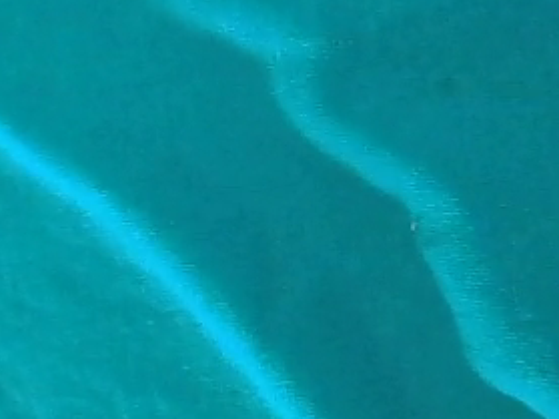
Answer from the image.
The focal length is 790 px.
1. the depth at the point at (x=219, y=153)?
The point at (x=219, y=153) sits about 0.149 meters away.
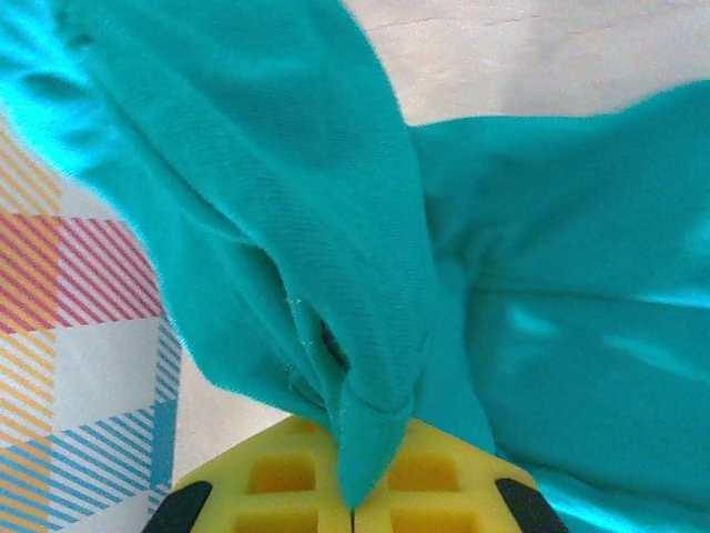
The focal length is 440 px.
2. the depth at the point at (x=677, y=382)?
The point at (x=677, y=382) sits about 0.162 meters away.
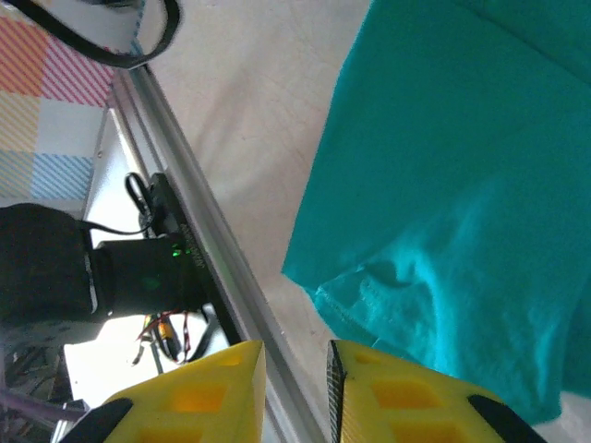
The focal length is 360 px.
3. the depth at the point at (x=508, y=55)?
The point at (x=508, y=55) sits about 0.119 meters away.
